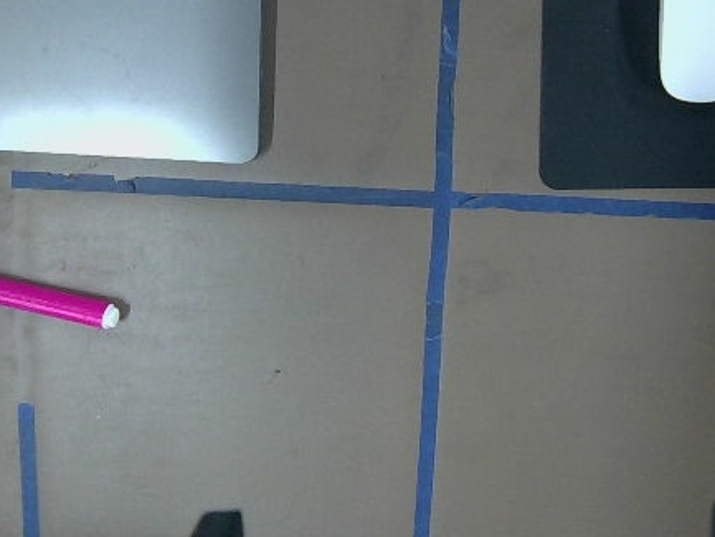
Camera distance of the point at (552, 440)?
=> 47.1 cm
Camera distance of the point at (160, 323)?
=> 47.1 cm
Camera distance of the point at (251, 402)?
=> 47.8 cm
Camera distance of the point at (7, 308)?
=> 47.5 cm
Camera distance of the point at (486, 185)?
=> 44.0 cm
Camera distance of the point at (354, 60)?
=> 43.0 cm
